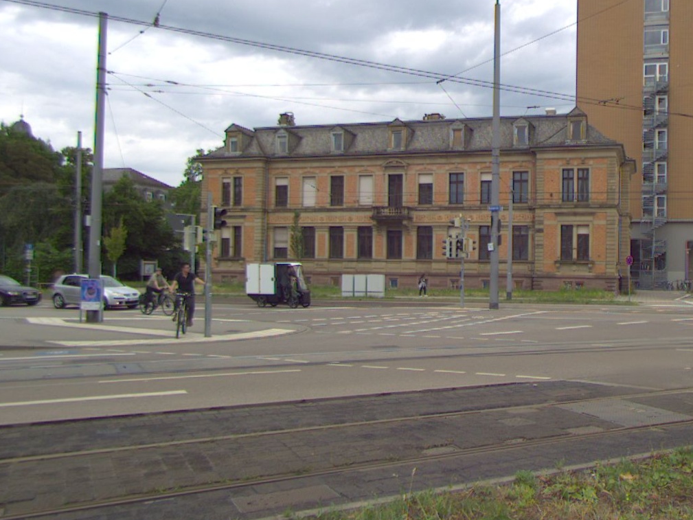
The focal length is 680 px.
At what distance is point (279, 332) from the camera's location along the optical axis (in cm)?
1773

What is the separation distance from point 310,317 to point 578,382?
15509 millimetres

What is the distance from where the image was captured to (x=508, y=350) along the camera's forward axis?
12.7 meters

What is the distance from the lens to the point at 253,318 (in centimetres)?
2257

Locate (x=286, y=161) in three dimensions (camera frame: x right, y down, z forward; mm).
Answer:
(-4845, -8103, 59706)

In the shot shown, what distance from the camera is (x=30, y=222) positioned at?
65.0 metres

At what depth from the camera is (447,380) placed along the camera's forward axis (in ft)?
28.8

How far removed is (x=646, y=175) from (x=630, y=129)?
5503 millimetres

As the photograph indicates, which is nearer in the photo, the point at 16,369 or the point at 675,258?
the point at 16,369

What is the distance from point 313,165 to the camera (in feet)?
193

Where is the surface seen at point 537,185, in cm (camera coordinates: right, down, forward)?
(1446, -547, 4991)

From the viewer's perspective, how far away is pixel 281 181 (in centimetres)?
6021

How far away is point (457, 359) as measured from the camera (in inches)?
449

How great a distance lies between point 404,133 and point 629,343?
44170 millimetres

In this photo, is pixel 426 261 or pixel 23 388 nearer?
pixel 23 388

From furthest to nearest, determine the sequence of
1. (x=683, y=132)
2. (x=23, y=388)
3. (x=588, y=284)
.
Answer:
1. (x=683, y=132)
2. (x=588, y=284)
3. (x=23, y=388)

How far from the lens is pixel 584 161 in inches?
1909

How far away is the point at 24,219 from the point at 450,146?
124 feet

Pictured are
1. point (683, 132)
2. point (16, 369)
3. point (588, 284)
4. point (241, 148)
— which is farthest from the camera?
point (683, 132)

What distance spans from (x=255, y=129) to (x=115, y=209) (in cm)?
1405

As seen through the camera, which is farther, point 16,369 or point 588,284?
point 588,284

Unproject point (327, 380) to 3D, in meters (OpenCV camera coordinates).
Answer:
(-0.24, 1.56, 9.33)

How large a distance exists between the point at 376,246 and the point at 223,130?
17.0 m
